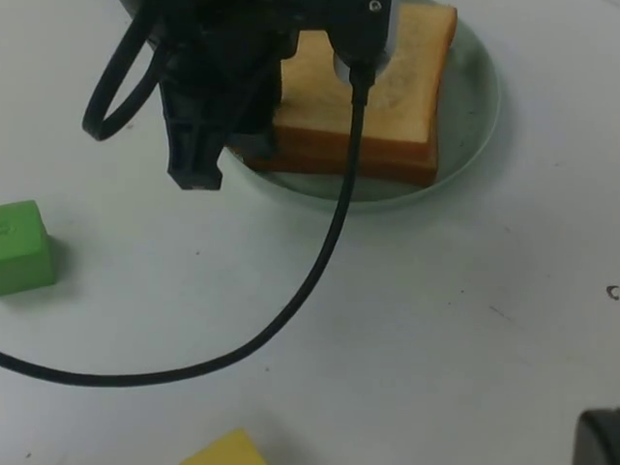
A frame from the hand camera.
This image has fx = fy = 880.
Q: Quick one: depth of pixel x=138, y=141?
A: Approximately 543 millimeters
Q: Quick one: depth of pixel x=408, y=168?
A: Approximately 507 millimeters
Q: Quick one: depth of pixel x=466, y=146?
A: Approximately 544 millimeters
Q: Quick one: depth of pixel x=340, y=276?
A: Approximately 495 millimeters
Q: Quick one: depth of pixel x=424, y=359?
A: Approximately 468 millimeters
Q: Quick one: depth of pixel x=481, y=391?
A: Approximately 459 millimeters
